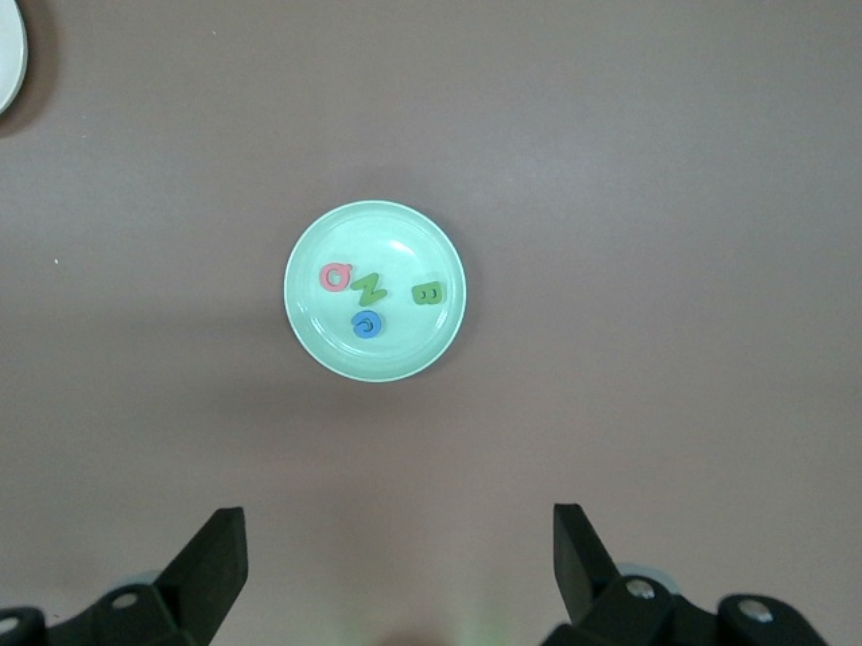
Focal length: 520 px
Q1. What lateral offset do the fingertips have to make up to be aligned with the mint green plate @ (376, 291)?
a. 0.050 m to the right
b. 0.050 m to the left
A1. b. 0.050 m to the left

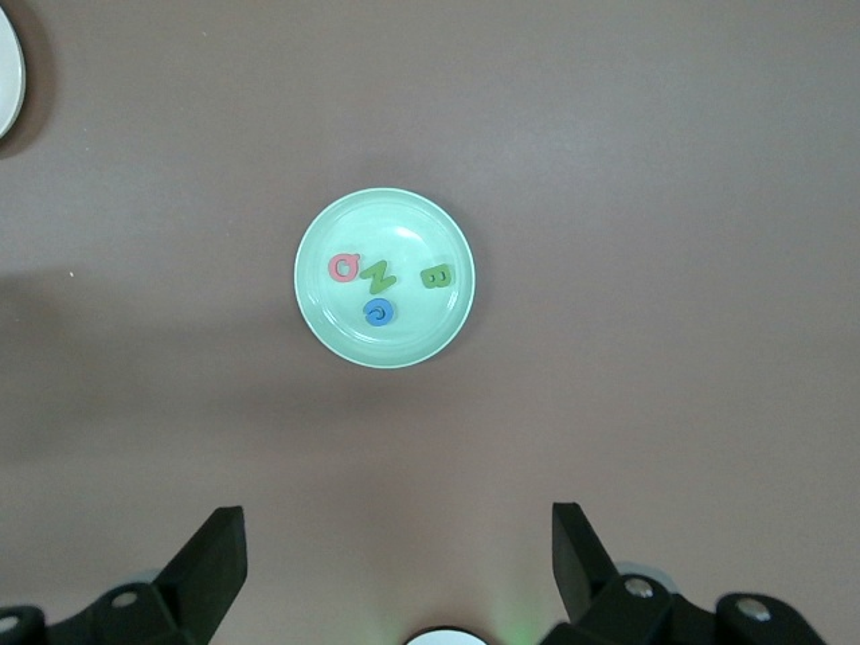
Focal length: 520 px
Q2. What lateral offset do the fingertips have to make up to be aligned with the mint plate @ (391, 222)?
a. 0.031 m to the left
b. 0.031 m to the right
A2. a. 0.031 m to the left

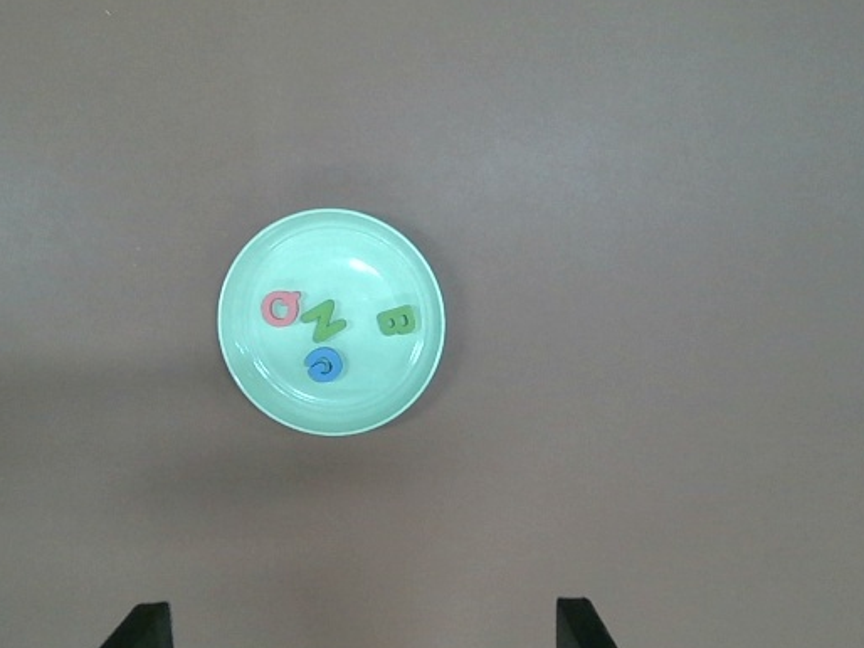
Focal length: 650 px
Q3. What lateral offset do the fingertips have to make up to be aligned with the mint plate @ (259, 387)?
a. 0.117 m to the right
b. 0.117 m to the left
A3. b. 0.117 m to the left

